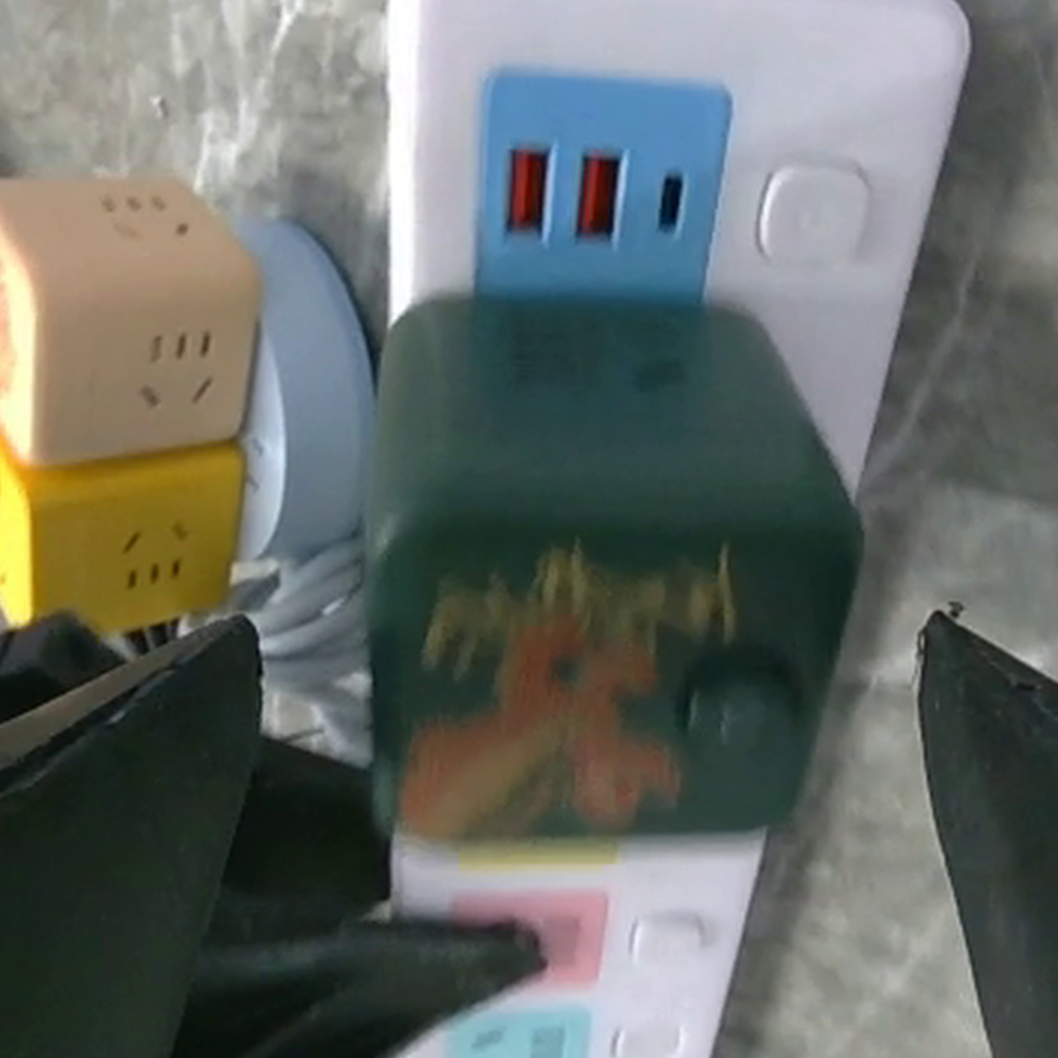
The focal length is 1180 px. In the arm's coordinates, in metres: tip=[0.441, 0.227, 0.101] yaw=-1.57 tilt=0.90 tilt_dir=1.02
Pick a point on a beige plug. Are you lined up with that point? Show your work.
Beige plug: at (108, 296)
Where the gripper would land if lowered straight down: (583, 646)
Error right in the image: about -0.182 m
Error up in the image: about 0.006 m
Image right, in the arm's axes = (cos(yaw), sin(yaw)) = (cos(-1.57), sin(-1.57)) = (0.001, -1.000)
Image up, in the arm's axes = (-sin(yaw), cos(yaw)) = (1.000, 0.001)
Move = error right * image right + error up * image up = -0.182 * (0.001, -1.000) + 0.006 * (1.000, 0.001) = (0.006, 0.182) m
New position = tip + move = (0.441, 0.227) + (0.006, 0.182) = (0.447, 0.409) m
Length of the move = sqrt(0.006^2 + 0.182^2) = 0.182 m
Lined up (within 0.02 m)? 0.182 >= 0.02, so no
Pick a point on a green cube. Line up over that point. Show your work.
Green cube: at (612, 523)
Where the gripper would land if lowered straight down: (583, 646)
Error right in the image: about 0.012 m
Error up in the image: about 0.023 m
Image right, in the arm's axes = (cos(yaw), sin(yaw)) = (cos(-1.57), sin(-1.57)) = (0.001, -1.000)
Image up, in the arm's axes = (-sin(yaw), cos(yaw)) = (1.000, 0.001)
Move = error right * image right + error up * image up = 0.012 * (0.001, -1.000) + 0.023 * (1.000, 0.001) = (0.023, -0.012) m
New position = tip + move = (0.441, 0.227) + (0.023, -0.012) = (0.464, 0.215) m
Length of the move = sqrt(0.023^2 + (-0.012)^2) = 0.026 m
Lined up to begin with (within 0.02 m)? 0.026 >= 0.02, so no
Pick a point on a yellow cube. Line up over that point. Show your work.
Yellow cube: at (120, 543)
Where the gripper would land if lowered straight down: (583, 646)
Error right in the image: about -0.205 m
Error up in the image: about -0.068 m (as if seen from straight overhead; perspective puts the point's pixel above the landing spot)
Image right, in the arm's axes = (cos(yaw), sin(yaw)) = (cos(-1.57), sin(-1.57)) = (0.001, -1.000)
Image up, in the arm's axes = (-sin(yaw), cos(yaw)) = (1.000, 0.001)
Move = error right * image right + error up * image up = -0.205 * (0.001, -1.000) + (-0.068) * (1.000, 0.001) = (-0.068, 0.205) m
New position = tip + move = (0.441, 0.227) + (-0.068, 0.205) = (0.373, 0.432) m
Length of the move = sqrt((-0.068)^2 + 0.205^2) = 0.216 m
Lined up to begin with (within 0.02 m)? 0.216 >= 0.02, so no
